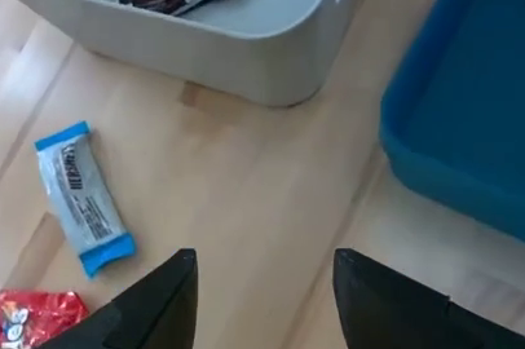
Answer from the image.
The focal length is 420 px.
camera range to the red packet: 235 mm
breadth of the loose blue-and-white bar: 32 mm
